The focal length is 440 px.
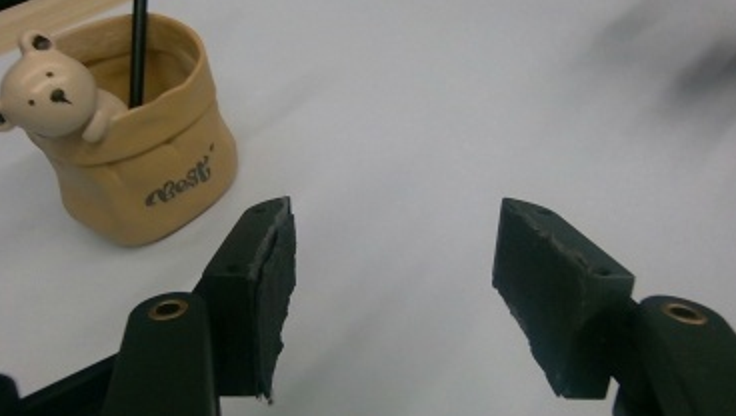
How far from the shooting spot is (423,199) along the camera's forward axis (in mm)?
242

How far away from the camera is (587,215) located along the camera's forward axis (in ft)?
0.80

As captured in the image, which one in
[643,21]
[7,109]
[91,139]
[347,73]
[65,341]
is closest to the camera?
[7,109]

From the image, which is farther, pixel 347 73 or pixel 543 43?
pixel 543 43

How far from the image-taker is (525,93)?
0.30 metres

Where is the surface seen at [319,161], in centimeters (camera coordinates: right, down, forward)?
(-2.9, -2.7, 25.3)

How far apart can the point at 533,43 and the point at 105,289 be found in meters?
0.33

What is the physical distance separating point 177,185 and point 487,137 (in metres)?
0.18

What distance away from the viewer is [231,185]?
240 mm

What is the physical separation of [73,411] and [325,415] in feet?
0.44

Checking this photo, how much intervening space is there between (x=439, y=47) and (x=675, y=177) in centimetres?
17.5

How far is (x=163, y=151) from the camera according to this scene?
18.0 cm

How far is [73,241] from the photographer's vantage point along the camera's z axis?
0.705 feet

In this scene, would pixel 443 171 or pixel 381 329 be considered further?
pixel 443 171

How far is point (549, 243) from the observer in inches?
3.26

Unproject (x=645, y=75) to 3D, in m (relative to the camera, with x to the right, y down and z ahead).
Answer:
(0.200, -0.096, 0.316)

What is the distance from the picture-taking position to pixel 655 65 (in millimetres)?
323
